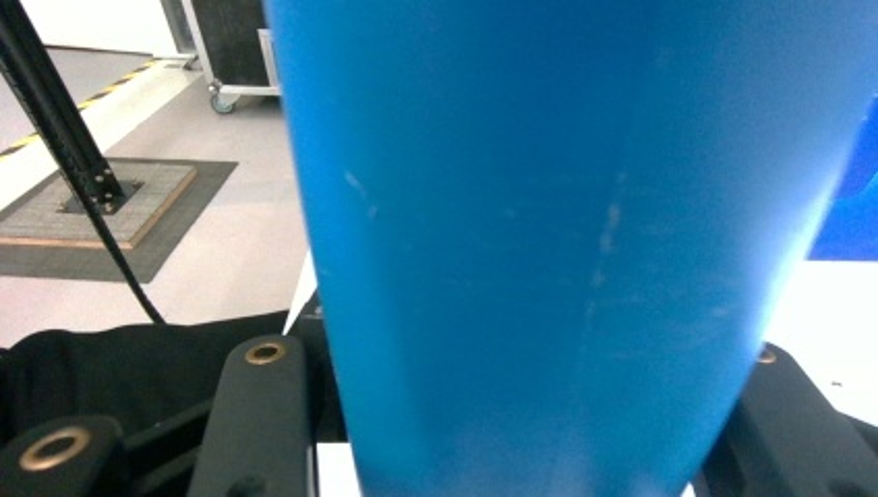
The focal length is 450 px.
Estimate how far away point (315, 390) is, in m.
0.073
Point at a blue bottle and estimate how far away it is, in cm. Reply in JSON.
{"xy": [539, 239], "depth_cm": 4.1}
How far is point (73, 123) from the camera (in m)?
1.157
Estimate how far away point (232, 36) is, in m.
1.631
